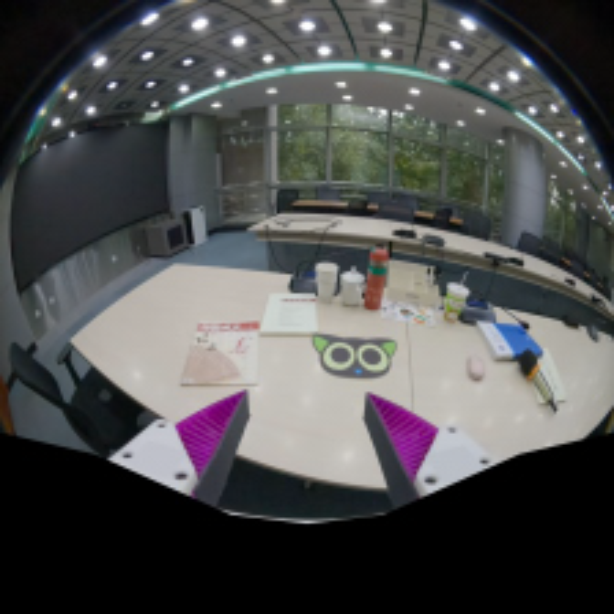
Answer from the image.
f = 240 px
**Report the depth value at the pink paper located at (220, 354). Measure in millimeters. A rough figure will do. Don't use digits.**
six hundred fifty millimetres

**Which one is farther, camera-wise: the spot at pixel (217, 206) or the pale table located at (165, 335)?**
the spot at pixel (217, 206)

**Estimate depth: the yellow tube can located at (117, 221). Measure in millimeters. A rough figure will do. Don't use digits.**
not in view

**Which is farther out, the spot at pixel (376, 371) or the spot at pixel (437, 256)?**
the spot at pixel (437, 256)

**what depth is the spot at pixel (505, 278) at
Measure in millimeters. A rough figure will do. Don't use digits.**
one thousand seven hundred thirty-six millimetres

